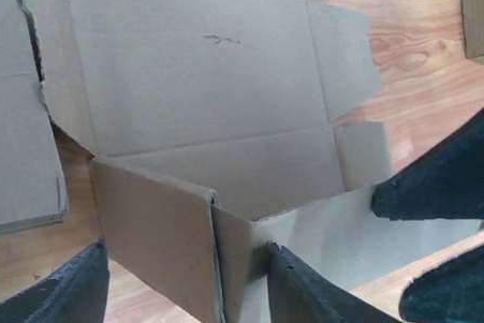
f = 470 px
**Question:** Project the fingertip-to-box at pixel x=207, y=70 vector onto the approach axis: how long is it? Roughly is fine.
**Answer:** 0.15 m along the approach axis.

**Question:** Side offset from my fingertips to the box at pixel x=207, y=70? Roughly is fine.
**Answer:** Should be 0.01 m right.

